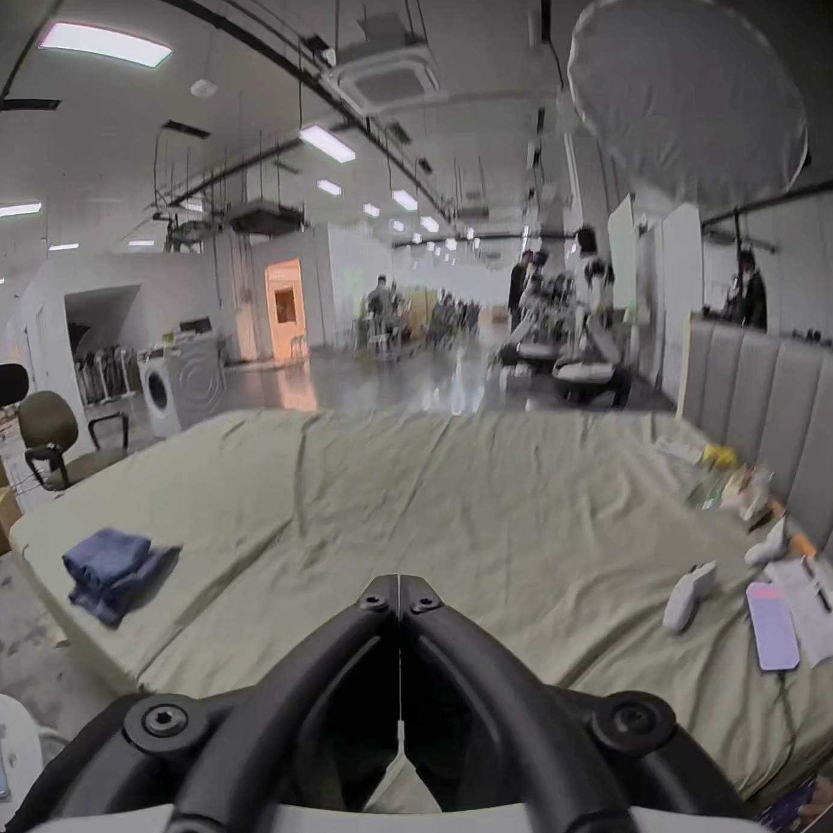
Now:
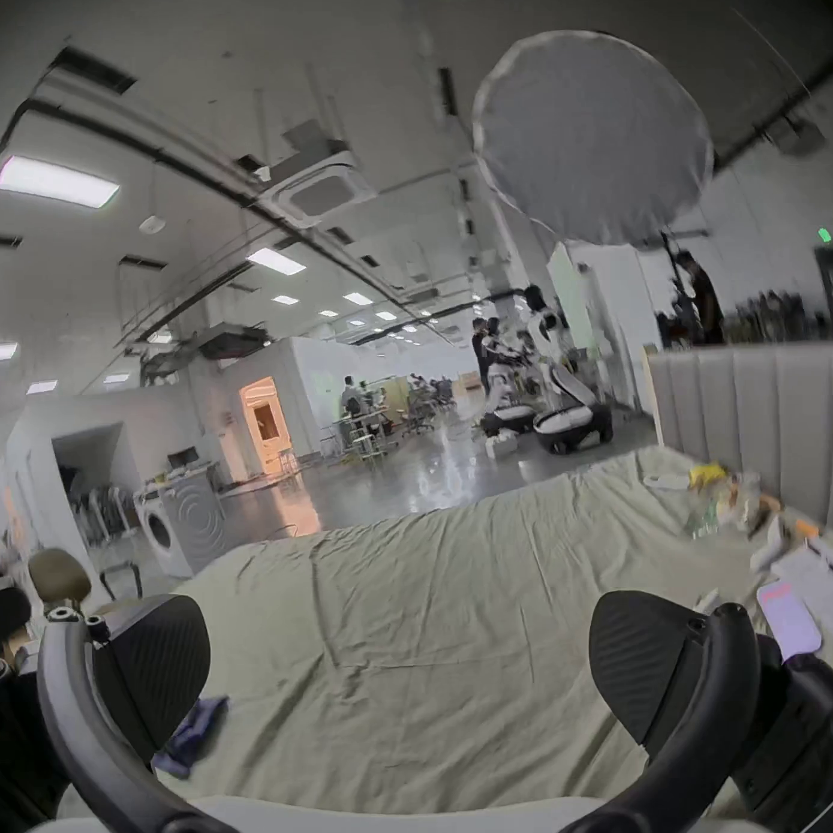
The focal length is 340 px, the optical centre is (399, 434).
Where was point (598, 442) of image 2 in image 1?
[612, 404]
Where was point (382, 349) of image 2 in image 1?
[418, 259]
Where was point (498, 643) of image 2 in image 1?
[477, 548]
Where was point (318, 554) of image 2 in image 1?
[311, 428]
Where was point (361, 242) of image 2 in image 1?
[421, 144]
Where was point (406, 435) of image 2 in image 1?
[422, 347]
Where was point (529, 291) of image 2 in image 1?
[583, 233]
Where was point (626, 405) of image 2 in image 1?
[647, 380]
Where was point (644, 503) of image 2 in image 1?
[653, 461]
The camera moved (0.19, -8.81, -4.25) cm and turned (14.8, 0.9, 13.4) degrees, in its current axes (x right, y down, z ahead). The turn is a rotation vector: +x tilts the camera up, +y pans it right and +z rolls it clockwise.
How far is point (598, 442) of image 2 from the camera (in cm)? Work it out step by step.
In image 1: (612, 404)
Lens distortion: too large to triangulate
Depth by eye ≈ 269.3 cm
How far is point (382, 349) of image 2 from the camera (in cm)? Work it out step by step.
In image 1: (418, 259)
Lens distortion: too large to triangulate
Depth by eye ≈ 772.3 cm
